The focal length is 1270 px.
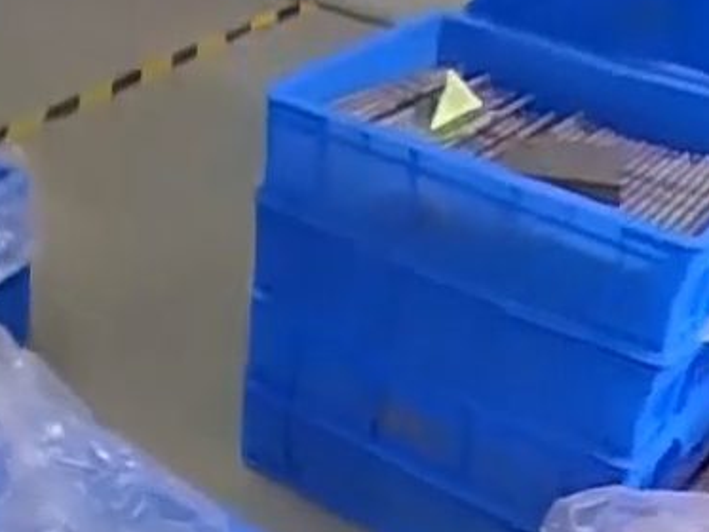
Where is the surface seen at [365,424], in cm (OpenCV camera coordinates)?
(1.0, 14.8, 118.5)

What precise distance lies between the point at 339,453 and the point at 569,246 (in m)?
0.34

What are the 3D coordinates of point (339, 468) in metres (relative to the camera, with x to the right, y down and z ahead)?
(-0.015, 0.198, 1.239)

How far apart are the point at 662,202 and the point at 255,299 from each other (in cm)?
40.9

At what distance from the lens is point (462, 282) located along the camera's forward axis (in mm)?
1097

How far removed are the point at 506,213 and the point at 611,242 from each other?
10.3 centimetres

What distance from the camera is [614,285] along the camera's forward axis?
0.99 metres

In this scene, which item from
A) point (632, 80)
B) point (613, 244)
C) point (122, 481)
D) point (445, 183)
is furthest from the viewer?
point (632, 80)

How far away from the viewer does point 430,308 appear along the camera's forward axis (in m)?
1.14

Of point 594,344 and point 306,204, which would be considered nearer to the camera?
point 594,344

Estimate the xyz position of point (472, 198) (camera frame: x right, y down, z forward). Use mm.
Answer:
(96, -55, 1057)

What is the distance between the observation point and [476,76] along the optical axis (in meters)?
1.22

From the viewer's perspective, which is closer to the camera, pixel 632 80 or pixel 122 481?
pixel 122 481

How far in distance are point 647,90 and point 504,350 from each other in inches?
11.15

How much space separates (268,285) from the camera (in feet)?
4.11

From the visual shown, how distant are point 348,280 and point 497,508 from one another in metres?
0.24

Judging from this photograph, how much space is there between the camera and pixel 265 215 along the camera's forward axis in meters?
1.18

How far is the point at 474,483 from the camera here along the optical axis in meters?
1.12

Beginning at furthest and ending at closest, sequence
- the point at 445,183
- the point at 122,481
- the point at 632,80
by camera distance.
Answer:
the point at 632,80 → the point at 445,183 → the point at 122,481

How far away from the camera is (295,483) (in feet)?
4.24

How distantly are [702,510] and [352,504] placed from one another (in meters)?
0.46

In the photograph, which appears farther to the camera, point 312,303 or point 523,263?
point 312,303

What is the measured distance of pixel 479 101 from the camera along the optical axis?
1.24 meters
